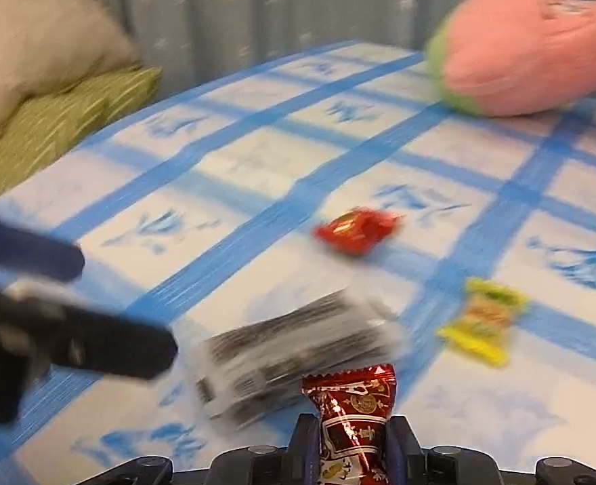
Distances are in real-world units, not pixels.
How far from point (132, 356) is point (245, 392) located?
0.201 ft

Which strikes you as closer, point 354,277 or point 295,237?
point 354,277

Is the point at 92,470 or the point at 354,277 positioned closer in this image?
the point at 92,470

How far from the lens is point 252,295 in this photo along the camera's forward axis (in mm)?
256

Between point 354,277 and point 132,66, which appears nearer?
point 354,277

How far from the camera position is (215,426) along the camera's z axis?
0.630 ft

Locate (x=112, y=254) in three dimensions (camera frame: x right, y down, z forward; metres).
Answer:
(-0.113, 0.005, 0.294)

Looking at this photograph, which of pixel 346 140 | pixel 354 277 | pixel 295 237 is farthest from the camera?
pixel 346 140

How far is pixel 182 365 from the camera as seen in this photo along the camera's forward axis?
220 mm

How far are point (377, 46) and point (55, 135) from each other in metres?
0.53

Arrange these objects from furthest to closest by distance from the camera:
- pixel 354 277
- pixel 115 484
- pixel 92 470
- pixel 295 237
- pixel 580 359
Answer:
pixel 295 237 → pixel 354 277 → pixel 580 359 → pixel 92 470 → pixel 115 484

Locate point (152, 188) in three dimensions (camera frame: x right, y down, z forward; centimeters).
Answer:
(-10.4, -4.0, 35.5)

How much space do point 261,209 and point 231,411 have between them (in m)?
0.17

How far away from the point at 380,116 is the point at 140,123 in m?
0.22

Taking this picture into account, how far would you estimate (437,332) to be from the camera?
22.6 cm

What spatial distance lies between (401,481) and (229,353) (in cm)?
11.9

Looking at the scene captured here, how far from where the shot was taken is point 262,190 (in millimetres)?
339

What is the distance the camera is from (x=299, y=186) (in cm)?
34.0

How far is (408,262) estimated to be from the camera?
26.8cm

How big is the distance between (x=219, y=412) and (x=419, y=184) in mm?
216

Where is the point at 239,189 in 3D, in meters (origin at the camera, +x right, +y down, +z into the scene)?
(-0.040, -0.036, 0.345)

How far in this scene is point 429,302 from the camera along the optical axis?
0.792 ft

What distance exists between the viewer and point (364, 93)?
1.621 feet
